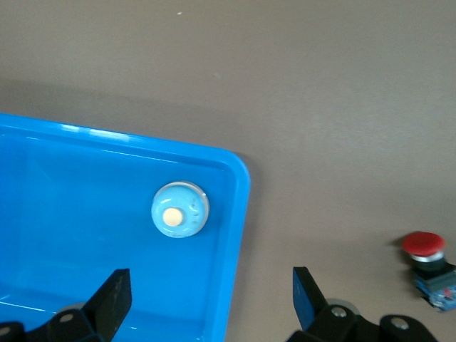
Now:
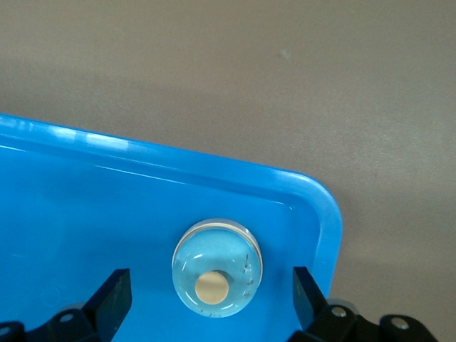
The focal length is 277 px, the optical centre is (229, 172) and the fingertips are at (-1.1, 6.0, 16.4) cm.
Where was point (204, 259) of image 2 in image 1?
[168, 202]
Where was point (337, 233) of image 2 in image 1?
[247, 185]
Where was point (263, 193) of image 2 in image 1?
[205, 163]
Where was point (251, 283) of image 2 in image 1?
[197, 215]
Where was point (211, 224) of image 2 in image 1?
[174, 184]
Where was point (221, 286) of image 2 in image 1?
[178, 216]
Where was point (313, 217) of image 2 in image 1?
[234, 176]
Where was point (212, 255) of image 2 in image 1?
[173, 200]
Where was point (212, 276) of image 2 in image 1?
[173, 210]
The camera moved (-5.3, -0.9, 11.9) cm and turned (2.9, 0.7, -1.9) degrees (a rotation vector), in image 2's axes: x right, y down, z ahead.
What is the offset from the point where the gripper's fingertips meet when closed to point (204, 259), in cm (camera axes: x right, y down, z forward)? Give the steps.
Same point in image 1: (168, 202)
Lens distortion: small
Without the rotation = (168, 202) rotated by (-2.9, -0.7, 1.9) degrees = (163, 214)
Shift in y = 214 - 259 = -45 px
Pixels from centre = 214 - 172 = 42 px
Depth = (focal length × move down - pixels from centre × move ahead) / shift = (277 × (-0.9) - 42 × 11.9) / (-45) = (-249.3 - 499.8) / (-45) = -749.1 / (-45) = 16.6 cm
Right of the camera = (x - centre x) × depth / focal length = (204 - 229) × 16.6 / 277 = -1.5 cm
Down from the camera = (y - centre y) × depth / focal length = (259 - 172) × 16.6 / 277 = 5.2 cm
From the fingertips = (right, down, depth) - fingertips = (-1.5, 5.2, 16.6) - (-1.1, 6.0, 16.4) = (-0.4, -0.8, 0.2) cm
If I closed now, would that point be between the fingertips? yes
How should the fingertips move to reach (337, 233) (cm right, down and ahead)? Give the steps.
Same point in image 1: (247, 185)
Lens distortion: small
Without the rotation = (247, 185) rotated by (-2.9, -0.7, 1.9) degrees = (243, 200)
Shift in x = 243 - 337 = -94 px
Pixels from centre = 243 - 229 = 14 px
Depth = (focal length × move right - pixels from centre × move ahead) / shift = (277 × (-5.3) - 14 × 11.9) / (-94) = (-1468.1 - 166.6) / (-94) = -1634.7 / (-94) = 17.4 cm
Right of the camera = (x - centre x) × depth / focal length = (337 - 229) × 17.4 / 277 = 6.8 cm
Down from the camera = (y - centre y) × depth / focal length = (233 - 172) × 17.4 / 277 = 3.8 cm
From the fingertips = (right, down, depth) - fingertips = (6.8, 3.8, 17.4) - (-1.1, 6.0, 16.4) = (7.9, -2.2, 1.0) cm
If I closed now, would that point be between the fingertips? no
